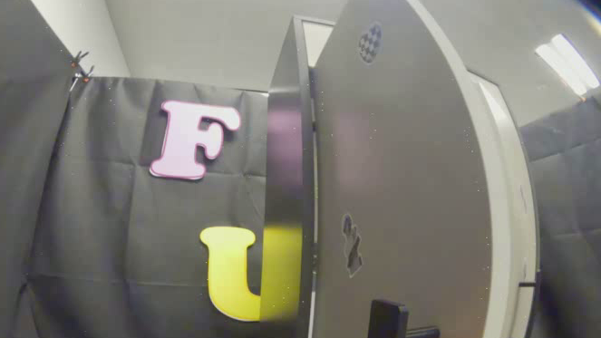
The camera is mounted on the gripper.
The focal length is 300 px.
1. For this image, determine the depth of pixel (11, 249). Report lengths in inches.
Pixel (11, 249) sits about 15.9 in away.
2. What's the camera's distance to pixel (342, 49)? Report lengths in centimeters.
Roughly 34.0 cm from the viewpoint.
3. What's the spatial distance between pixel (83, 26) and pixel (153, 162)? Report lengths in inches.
The distance is about 52.2 in.
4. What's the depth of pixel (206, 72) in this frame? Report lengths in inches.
Its depth is about 96.5 in.
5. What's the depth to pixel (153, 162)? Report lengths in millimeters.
Its depth is about 834 mm.
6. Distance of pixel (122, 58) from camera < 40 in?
No
